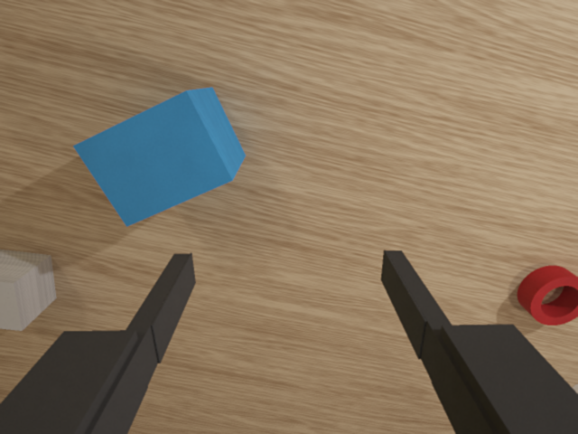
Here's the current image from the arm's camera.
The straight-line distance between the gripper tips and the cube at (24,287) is 25.9 centimeters.
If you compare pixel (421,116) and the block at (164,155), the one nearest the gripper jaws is the block at (164,155).
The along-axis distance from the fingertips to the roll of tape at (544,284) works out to 14.7 centimeters.
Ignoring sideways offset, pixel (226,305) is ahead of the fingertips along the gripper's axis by 16.6 centimeters.
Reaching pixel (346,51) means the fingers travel 4.1 centimeters right, 7.4 centimeters up and 16.5 centimeters forward.
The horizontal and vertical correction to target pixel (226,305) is 5.5 centimeters left and 13.4 centimeters down.
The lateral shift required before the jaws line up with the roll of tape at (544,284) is 21.2 centimeters right.
